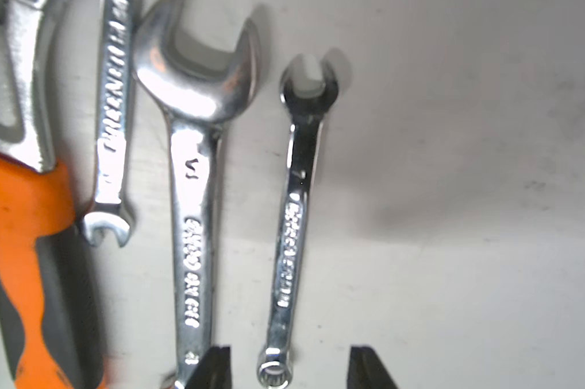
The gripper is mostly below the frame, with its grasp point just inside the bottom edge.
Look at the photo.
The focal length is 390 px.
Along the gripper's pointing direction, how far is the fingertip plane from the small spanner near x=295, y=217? Roughly 3.0 centimetres.
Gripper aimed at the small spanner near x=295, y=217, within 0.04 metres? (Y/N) Y.
